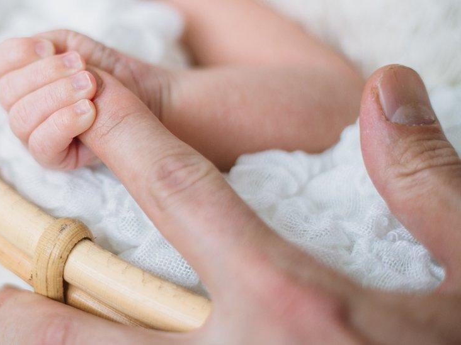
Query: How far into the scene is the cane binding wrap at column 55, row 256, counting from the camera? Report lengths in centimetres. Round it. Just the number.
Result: 27
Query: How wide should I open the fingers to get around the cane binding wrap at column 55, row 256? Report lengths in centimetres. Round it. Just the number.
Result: 1
